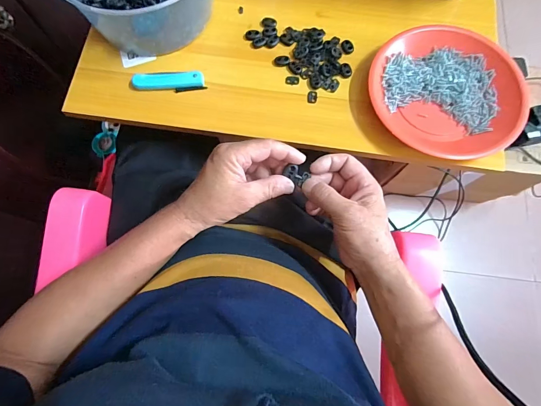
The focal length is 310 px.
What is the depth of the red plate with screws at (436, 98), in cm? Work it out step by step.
Edges: (368, 93), (528, 93)
Actual size across the line of sight ≈ 21.5 cm
Size in pixels = 528 − 368 = 160 px
Distance = focal length × actual size / size in pixels = 310 × 21.5 / 160 = 41.7 cm
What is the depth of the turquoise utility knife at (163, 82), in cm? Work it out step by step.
Edges: (130, 84), (205, 80)
Actual size across the line of sight ≈ 10.6 cm
Size in pixels = √((205 − 130)² + (84 − 80)²) = 75 px
Distance = focal length × actual size / size in pixels = 310 × 10.6 / 75 = 43.8 cm
